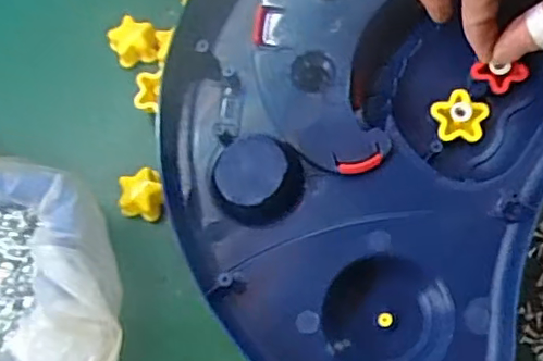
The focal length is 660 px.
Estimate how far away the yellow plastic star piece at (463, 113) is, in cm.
32.1
